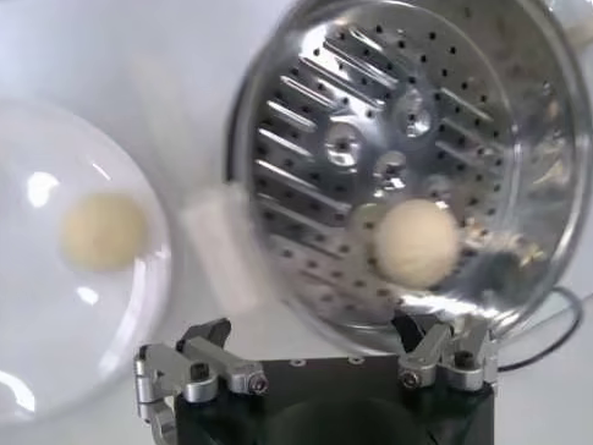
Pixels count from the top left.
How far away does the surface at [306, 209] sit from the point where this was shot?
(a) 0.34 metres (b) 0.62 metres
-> a
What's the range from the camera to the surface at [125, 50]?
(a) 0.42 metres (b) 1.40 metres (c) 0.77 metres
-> a
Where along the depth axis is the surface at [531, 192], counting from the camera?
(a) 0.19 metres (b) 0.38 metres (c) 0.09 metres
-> b
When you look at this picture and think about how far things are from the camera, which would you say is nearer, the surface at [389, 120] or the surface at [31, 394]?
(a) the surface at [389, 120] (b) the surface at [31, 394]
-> a
